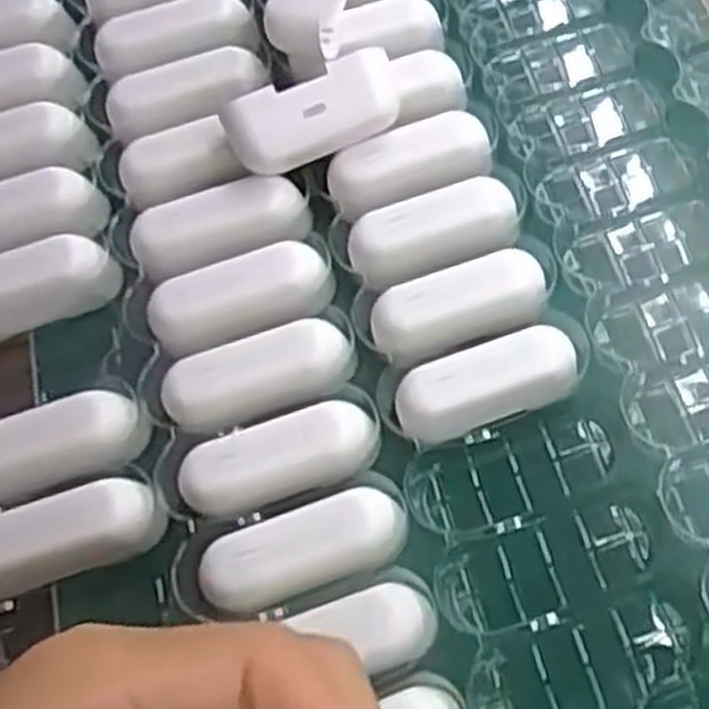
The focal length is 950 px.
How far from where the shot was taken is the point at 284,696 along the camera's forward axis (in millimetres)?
214

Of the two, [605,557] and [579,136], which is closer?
[605,557]

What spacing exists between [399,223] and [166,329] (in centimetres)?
8.9

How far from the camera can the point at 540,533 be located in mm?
326

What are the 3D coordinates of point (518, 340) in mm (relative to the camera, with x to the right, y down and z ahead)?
(56, -5, 324)

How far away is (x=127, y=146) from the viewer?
0.38 metres

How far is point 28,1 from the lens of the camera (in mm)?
408

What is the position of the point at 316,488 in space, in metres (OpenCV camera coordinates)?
(-0.011, 0.043, 0.331)

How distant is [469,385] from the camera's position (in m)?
0.32

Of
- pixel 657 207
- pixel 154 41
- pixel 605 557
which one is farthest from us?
pixel 154 41

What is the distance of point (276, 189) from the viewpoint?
1.182ft

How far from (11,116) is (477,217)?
0.618 feet

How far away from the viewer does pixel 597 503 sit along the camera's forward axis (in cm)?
32.5

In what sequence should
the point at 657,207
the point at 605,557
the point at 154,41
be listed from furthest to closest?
the point at 154,41 > the point at 657,207 > the point at 605,557

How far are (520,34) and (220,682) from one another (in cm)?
28.5

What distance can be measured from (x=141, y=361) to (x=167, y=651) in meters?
0.15

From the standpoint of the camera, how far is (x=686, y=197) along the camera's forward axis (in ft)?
1.16

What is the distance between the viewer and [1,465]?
34.5 cm

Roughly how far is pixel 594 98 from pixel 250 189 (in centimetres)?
14.4

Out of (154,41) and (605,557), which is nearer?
(605,557)

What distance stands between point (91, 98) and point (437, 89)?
139mm

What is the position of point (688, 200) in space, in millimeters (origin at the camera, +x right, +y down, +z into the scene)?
(130, -59, 354)
